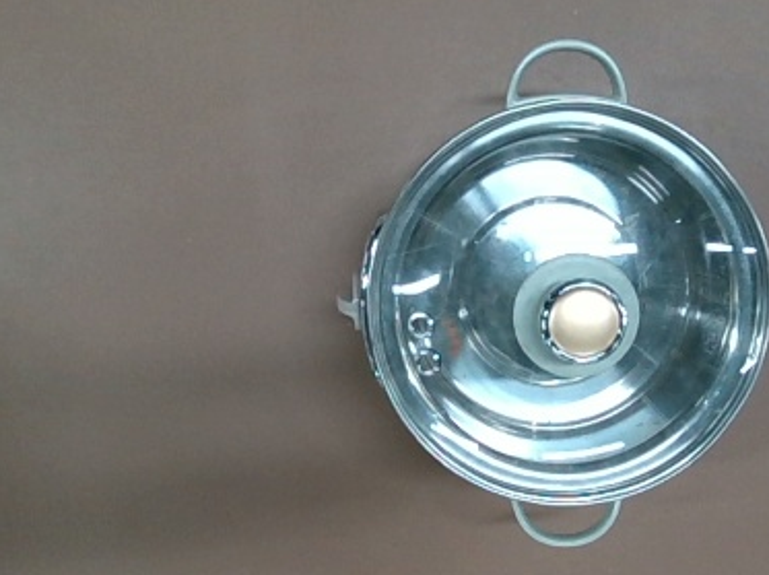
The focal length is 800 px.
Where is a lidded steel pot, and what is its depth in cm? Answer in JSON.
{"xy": [561, 324], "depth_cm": 42.3}
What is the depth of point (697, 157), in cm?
47.6
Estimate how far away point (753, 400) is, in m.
0.62
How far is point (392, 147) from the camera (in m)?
0.58
